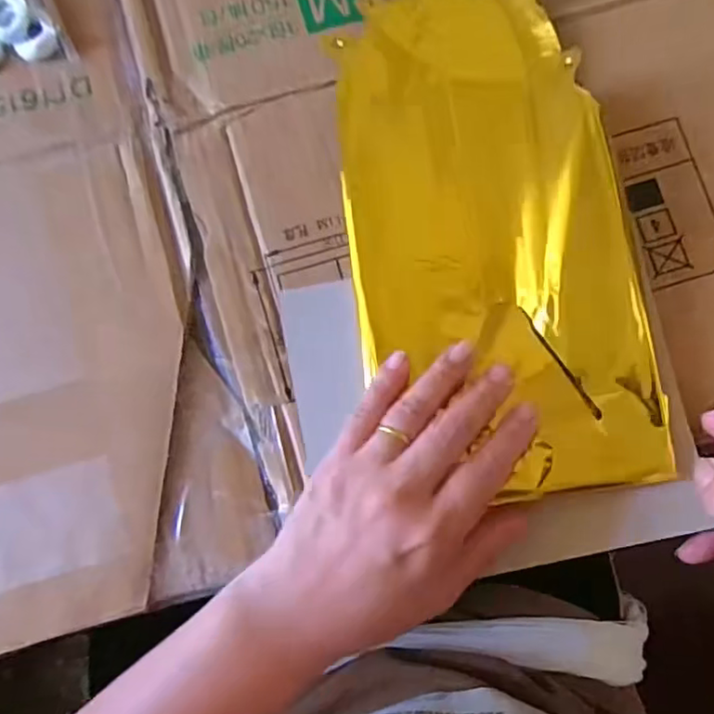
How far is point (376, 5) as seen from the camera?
377 millimetres

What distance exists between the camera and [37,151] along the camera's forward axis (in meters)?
0.383

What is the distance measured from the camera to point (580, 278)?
295 mm

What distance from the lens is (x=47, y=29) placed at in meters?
0.396

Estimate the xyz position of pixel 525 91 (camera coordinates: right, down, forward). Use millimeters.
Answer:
(93, -140, 333)

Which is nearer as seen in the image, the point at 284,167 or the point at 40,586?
the point at 40,586

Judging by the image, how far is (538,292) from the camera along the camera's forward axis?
303mm

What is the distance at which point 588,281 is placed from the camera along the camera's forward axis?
292mm

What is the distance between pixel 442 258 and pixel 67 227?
201 millimetres

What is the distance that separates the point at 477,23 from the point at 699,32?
4.93 inches

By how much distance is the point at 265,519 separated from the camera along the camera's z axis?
1.012 feet

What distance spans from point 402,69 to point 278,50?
0.071m

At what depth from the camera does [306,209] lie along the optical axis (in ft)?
1.137

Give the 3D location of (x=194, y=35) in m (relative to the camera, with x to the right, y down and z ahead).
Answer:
(-0.086, -0.177, 0.389)

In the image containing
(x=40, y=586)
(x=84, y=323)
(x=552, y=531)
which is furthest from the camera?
(x=84, y=323)

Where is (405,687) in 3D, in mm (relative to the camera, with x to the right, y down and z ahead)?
(31, 213, 364)

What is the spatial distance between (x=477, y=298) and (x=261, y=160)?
5.61 inches

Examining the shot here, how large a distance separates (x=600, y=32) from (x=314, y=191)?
0.187 metres

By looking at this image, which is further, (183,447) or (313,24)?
(313,24)

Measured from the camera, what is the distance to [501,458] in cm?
25.6

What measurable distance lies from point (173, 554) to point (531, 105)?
0.295 meters

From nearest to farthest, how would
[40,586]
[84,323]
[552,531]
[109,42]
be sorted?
[552,531] → [40,586] → [84,323] → [109,42]

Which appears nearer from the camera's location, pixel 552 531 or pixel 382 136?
pixel 552 531
